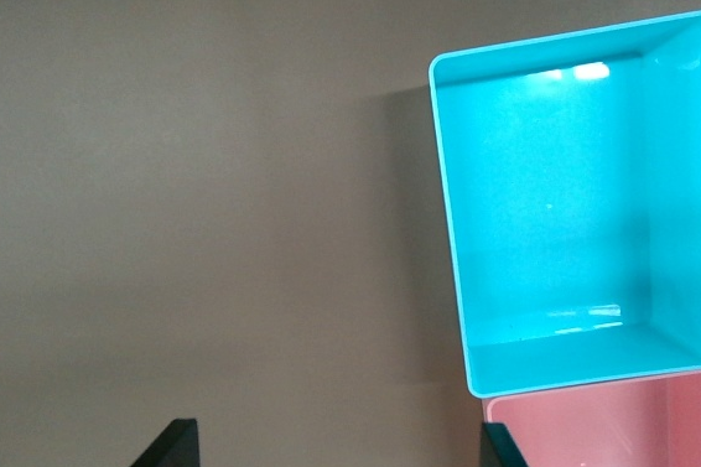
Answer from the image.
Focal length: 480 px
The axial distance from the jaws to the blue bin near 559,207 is 36.7 cm.
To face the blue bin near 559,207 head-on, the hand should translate 21.4 cm to the right and 7.3 cm up.
